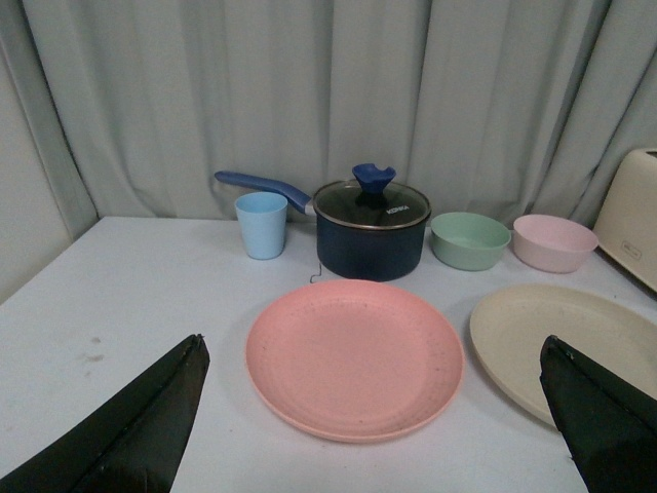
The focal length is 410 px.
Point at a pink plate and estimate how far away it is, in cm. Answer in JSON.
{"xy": [354, 355], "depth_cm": 45.0}
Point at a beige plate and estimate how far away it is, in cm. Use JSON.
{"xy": [524, 327], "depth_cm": 49.3}
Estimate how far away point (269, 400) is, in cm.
38.1
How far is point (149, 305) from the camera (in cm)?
52.9
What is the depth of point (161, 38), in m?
0.54
